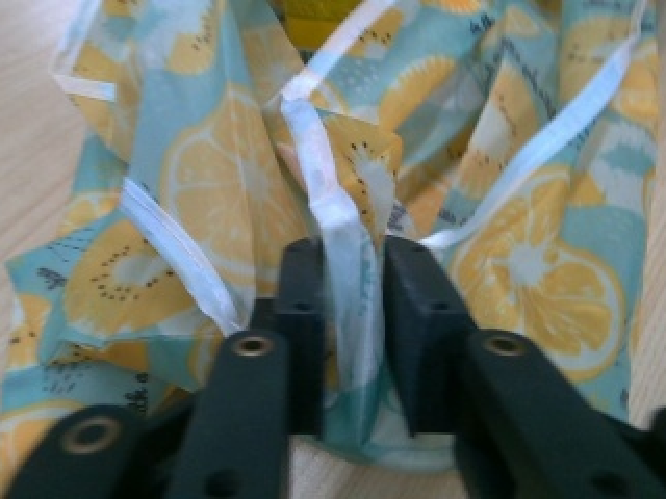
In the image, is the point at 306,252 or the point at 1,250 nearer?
the point at 306,252

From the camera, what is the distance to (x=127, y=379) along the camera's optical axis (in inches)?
4.22

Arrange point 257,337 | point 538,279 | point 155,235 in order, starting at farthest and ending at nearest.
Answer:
point 538,279
point 155,235
point 257,337

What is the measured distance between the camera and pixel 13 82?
220 millimetres

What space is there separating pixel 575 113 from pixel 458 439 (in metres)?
0.105

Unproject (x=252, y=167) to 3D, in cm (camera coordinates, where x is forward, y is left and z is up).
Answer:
(10.7, 1.9, 2.0)

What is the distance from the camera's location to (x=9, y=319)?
151mm

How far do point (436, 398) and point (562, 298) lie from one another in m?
0.051

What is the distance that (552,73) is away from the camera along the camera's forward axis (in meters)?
0.166

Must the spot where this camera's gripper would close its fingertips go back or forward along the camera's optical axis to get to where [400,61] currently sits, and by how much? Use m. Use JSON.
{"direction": "forward", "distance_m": 0.039}

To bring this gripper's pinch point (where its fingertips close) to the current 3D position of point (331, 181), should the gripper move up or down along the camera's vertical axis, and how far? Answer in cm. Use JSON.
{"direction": "up", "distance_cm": 2.3}

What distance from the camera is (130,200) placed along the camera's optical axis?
0.101 m

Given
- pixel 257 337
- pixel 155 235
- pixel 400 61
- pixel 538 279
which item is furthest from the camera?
pixel 400 61

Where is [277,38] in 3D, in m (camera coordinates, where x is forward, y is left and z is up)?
(0.152, 0.019, 0.072)

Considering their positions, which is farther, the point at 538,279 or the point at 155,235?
the point at 538,279

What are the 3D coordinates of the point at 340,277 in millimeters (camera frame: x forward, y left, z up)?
(96, -1, -6)

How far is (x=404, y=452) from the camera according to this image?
98mm

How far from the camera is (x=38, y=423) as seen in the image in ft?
0.309

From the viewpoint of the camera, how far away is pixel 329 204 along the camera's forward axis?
0.326ft

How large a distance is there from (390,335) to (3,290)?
0.482ft

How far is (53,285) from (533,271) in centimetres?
13.9

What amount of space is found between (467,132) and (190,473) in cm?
15.1

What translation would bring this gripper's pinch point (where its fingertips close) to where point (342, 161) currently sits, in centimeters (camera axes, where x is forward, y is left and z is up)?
(0.3, 0.0, 3.0)

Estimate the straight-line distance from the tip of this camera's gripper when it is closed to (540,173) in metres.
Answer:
0.062

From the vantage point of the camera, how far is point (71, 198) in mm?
173

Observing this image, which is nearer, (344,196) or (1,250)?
(344,196)

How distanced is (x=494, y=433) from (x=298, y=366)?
3.2cm
